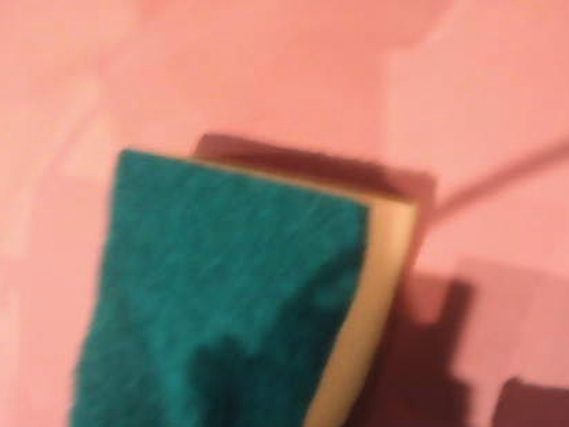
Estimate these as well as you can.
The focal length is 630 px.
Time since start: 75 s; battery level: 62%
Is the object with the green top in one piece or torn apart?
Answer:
in one piece
Give an estimate of the distance between the sponge at [211, 368] and the spot at pixel [326, 417].
Answer:
around 2.8 cm
camera to the spot at pixel [491, 237] distance pls
Answer:
around 13.8 cm
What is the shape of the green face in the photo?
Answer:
roughly rectangular
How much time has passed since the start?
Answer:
75 s
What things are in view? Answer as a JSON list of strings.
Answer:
["sponge", "pink surface"]
10 cm — is the spot at pixel [418, 366] closer than that to the camera?
Answer:
no
How far away from the viewer does the sponge at [211, 368] sit?
Answer:
around 13.8 cm
